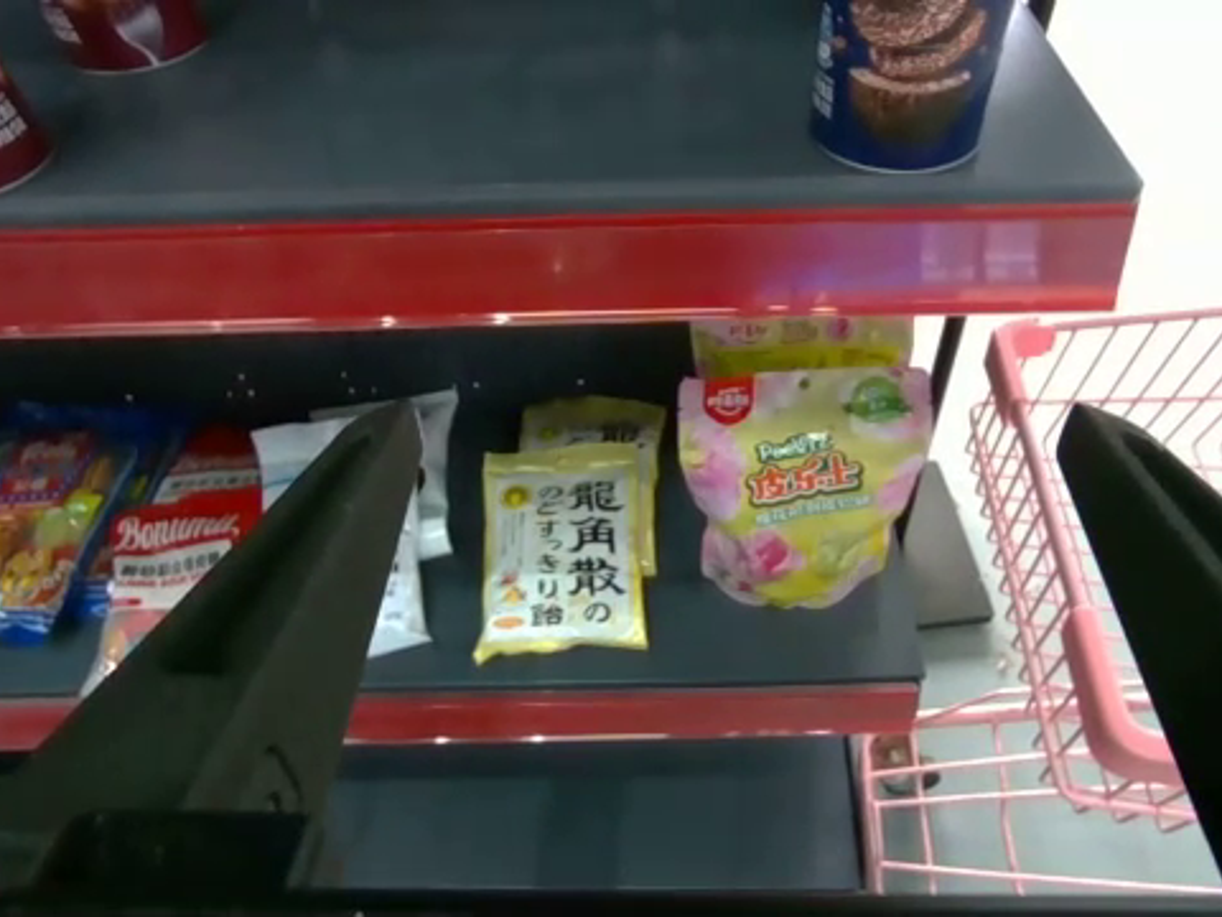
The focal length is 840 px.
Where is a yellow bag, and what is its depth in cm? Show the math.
Pixel: (566, 548)
Endpoints: (562, 651), (571, 445)
Size in pixels = sqrt((571 - 562)^2 + (651 - 445)^2) = 206 px
True size: about 17.9 cm
Distance from the camera = focal length * true size / size in pixels = 840 * 17.9 / 206 = 73.0 cm
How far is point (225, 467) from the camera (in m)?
0.733
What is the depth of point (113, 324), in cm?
31.2
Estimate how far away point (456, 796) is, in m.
0.979
